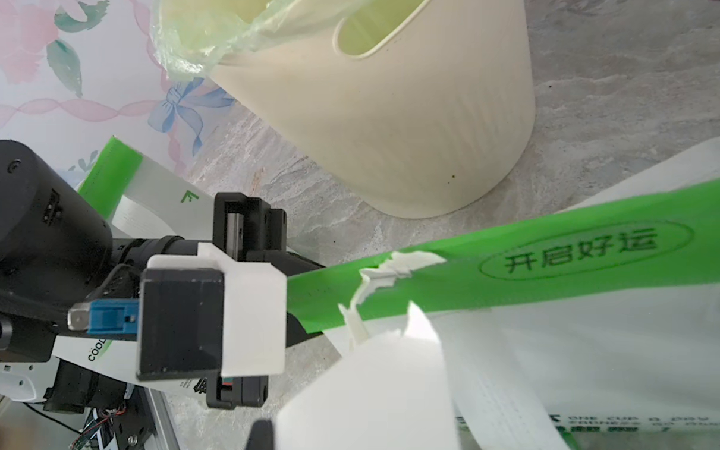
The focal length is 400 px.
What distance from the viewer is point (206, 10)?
0.337 m

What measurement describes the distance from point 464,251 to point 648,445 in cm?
28.2

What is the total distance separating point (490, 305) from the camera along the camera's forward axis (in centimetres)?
15.3

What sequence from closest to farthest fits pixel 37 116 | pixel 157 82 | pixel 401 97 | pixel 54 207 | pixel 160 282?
pixel 160 282, pixel 54 207, pixel 401 97, pixel 37 116, pixel 157 82

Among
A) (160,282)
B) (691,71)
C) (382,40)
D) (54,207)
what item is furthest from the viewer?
(691,71)

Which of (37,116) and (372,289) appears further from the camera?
(37,116)

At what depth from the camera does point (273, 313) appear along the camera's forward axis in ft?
0.392

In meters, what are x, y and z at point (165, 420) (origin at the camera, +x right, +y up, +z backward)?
(-0.280, -0.263, -0.538)

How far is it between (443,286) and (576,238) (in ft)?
0.137

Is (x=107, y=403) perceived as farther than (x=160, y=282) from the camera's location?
Yes

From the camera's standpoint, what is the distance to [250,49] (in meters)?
0.219

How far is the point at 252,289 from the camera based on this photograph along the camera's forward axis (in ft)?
0.385

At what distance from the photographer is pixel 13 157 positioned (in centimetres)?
14.4

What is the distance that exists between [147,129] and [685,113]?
30.04 inches

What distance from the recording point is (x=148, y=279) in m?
0.107

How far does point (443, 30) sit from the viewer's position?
0.261m

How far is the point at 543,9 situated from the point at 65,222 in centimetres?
53.2

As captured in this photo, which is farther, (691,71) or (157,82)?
(157,82)

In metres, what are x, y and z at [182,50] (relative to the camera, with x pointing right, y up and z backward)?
(-0.115, 0.106, -0.240)

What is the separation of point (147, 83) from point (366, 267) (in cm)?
70.8

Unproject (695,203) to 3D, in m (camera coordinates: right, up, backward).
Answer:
(0.087, 0.006, -0.125)

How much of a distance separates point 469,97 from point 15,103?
0.679 metres

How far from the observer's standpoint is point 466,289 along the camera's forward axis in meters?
0.149
